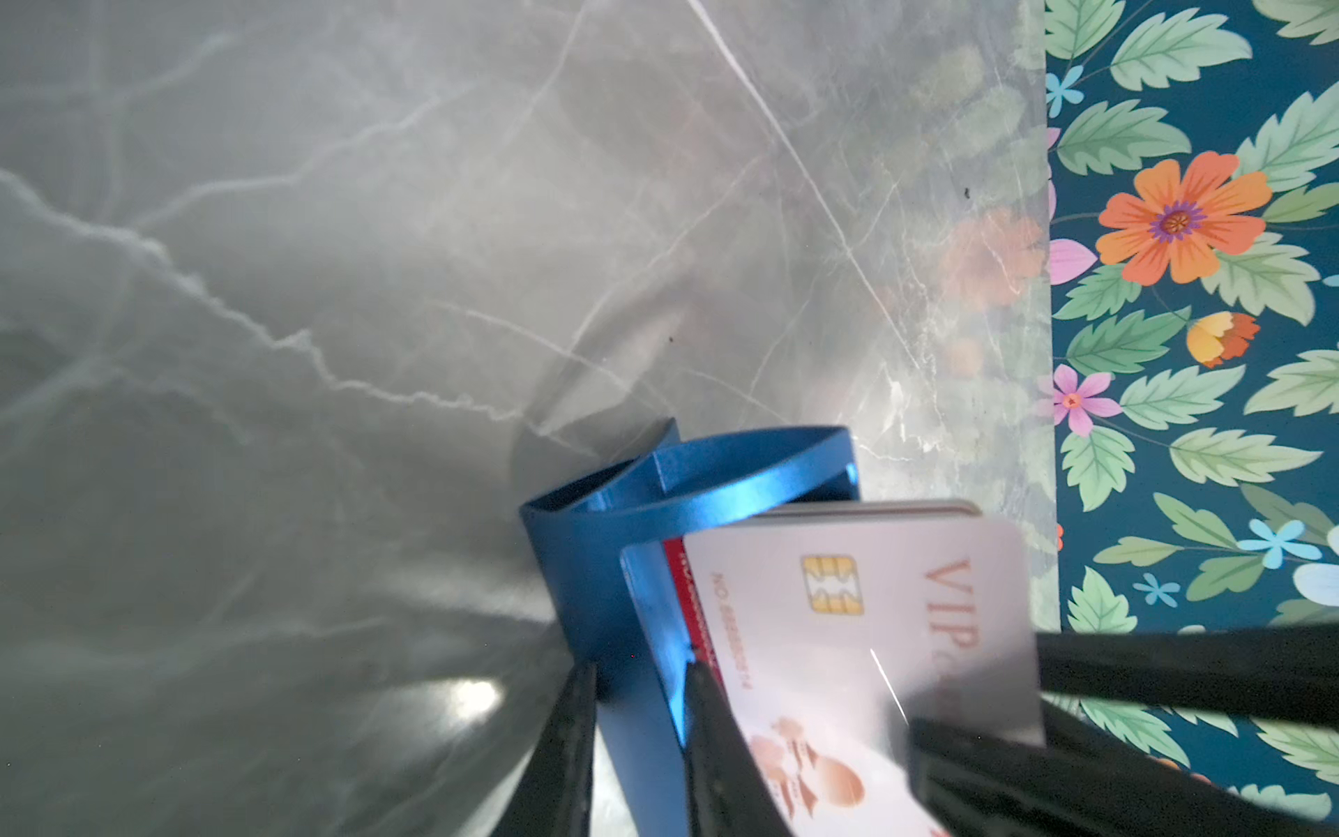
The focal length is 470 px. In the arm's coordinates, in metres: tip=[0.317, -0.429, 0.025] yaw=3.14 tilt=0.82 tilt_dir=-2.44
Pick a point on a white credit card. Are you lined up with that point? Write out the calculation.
White credit card: pixel (862, 620)
Where the gripper would land if lowered vertically: (642, 691)
Offset right in the picture ≈ 0.016 m
Offset up in the picture ≈ 0.020 m
Picture right, in the arm's axes = (cos(yaw), sin(yaw)) = (cos(3.14), sin(3.14)) = (-1.000, 0.002)
Picture up, in the arm's axes = (-sin(yaw), cos(yaw)) = (-0.002, -1.000)
Move = offset right · picture right + offset up · picture up = 0.016 · (-1.000, 0.002) + 0.020 · (-0.002, -1.000) = (-0.016, -0.020) m
Target = tip + move = (0.317, -0.429) + (-0.016, -0.020) = (0.301, -0.449) m
Length of the move = √((-0.016)² + (-0.020)²) = 0.026 m
Lined up (within 0.02 m)? 0.026 ≥ 0.02, so no
